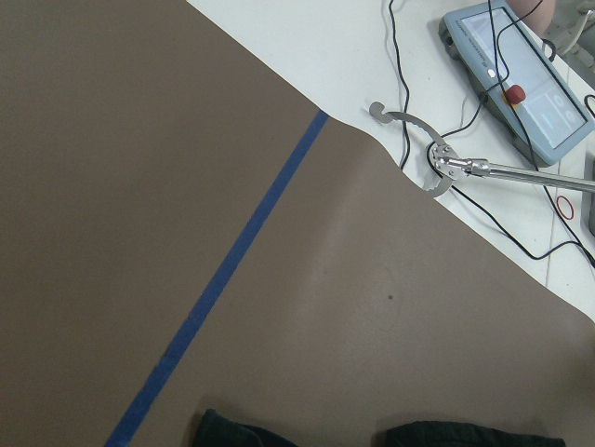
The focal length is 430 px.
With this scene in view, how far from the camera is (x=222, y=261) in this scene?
0.284m

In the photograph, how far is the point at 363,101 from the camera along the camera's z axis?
1.868ft

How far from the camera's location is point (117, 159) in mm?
277

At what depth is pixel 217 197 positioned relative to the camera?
299 millimetres

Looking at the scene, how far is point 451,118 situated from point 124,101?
50.0 cm

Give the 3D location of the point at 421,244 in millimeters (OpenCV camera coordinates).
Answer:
(106, 16, 372)

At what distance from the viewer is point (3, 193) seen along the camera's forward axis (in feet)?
0.787

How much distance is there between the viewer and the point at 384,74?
24.05 inches

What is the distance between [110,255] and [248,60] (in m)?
0.200

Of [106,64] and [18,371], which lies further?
[106,64]

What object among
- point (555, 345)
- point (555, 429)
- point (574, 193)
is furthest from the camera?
point (574, 193)

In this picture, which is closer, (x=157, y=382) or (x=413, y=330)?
(x=157, y=382)

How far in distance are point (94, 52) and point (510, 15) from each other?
77.6cm

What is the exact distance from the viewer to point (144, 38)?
12.60 inches

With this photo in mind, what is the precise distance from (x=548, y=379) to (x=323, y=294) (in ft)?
0.767

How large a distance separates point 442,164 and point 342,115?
0.487 ft

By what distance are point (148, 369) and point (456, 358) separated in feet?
0.774

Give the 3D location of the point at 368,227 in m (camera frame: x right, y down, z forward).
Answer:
(0.057, 0.001, 0.352)

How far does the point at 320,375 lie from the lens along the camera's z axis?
286 mm

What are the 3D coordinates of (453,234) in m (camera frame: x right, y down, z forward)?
(0.142, 0.007, 0.395)

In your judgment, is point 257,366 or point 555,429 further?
point 555,429

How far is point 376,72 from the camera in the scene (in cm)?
60.5

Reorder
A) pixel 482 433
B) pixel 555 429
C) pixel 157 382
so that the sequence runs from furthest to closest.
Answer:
pixel 555 429
pixel 482 433
pixel 157 382
